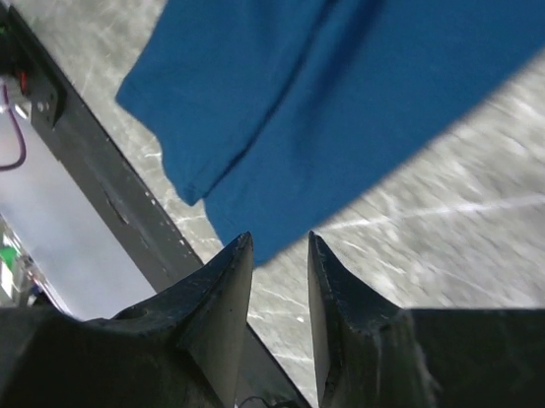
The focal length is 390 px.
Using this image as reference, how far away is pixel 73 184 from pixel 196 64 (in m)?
0.32

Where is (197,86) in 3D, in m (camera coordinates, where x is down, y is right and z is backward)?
(-0.089, -0.057, -0.295)

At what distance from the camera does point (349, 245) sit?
0.895 ft

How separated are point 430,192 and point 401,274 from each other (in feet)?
0.21

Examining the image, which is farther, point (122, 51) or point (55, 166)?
point (55, 166)

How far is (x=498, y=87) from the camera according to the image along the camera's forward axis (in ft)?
0.57

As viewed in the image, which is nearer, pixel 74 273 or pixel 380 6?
pixel 380 6

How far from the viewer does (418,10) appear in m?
0.18

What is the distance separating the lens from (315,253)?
11.9cm

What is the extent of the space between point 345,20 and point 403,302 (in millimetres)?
183

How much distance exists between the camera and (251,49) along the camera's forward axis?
9.80 inches

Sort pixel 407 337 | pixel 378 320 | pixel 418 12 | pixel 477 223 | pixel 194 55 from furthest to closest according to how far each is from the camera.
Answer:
pixel 194 55 > pixel 477 223 > pixel 418 12 > pixel 378 320 > pixel 407 337

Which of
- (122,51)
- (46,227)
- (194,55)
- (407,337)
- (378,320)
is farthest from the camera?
(46,227)

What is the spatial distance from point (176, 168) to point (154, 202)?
8.9 cm

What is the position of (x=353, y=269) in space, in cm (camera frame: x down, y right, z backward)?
(4.7, 5.9, -27.9)

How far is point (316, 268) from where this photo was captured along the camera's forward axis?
0.352 ft

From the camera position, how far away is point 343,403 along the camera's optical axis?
6.3 centimetres

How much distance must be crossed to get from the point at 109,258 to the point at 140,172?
18.9cm

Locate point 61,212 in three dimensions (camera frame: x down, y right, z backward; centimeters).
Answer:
(1.2, -31.0, -58.4)

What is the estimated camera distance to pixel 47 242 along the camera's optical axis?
0.69 m

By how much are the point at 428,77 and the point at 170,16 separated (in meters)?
0.20

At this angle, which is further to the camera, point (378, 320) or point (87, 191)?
point (87, 191)

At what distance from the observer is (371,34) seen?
0.651 ft
